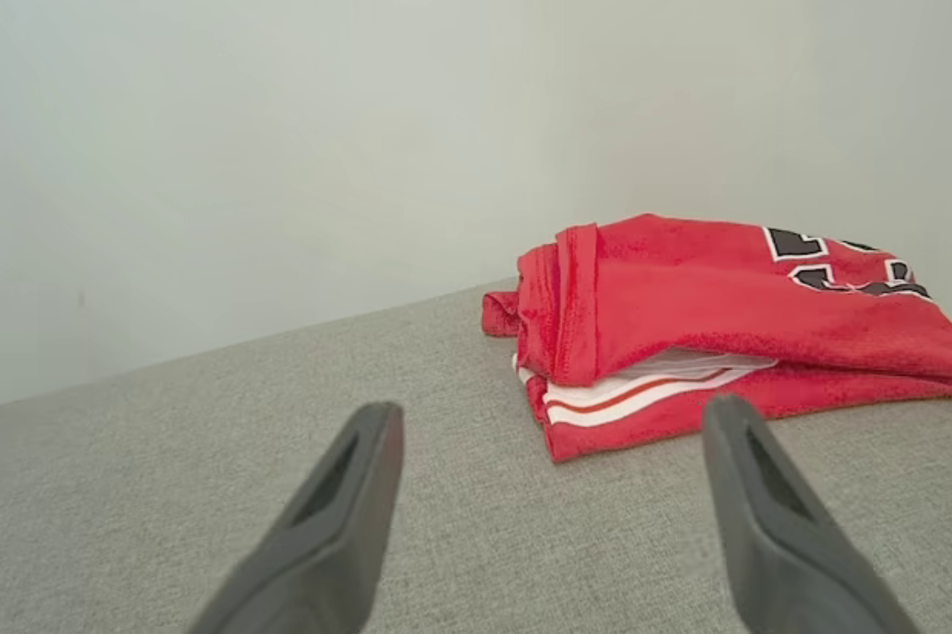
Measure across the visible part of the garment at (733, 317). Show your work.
Real size ~ 20.0 cm
Opposite edges: (516, 350), (924, 289)
Apparent size = sqrt((924 - 516)**2 + (350 - 289)**2) = 413 px
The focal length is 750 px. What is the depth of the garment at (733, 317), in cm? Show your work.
Depth = focal length * real size / apparent size = 750 * 20.0 / 413 = 36.3 cm
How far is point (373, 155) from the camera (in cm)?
60.2
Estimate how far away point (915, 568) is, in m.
0.242
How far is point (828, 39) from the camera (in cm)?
67.0
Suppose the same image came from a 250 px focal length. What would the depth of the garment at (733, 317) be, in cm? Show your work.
Depth = focal length * real size / apparent size = 250 * 20.0 / 413 = 12.1 cm
